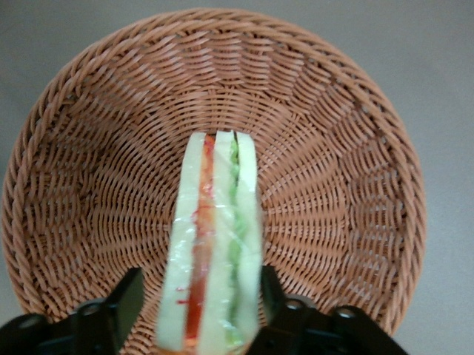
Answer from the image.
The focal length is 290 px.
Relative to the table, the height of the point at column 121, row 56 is 2 in.
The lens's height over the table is 10 in.
